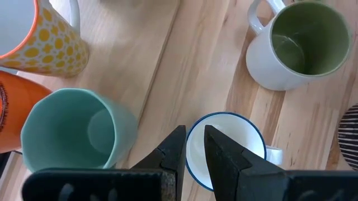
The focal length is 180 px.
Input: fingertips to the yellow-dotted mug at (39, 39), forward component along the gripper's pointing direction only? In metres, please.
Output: 0.081 m ahead.
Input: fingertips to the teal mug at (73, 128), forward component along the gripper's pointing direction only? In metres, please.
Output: 0.094 m ahead.
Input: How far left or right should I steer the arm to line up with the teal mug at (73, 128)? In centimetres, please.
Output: Maybe 13.8 cm left.
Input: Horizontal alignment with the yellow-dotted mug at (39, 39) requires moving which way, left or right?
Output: Easy: left.
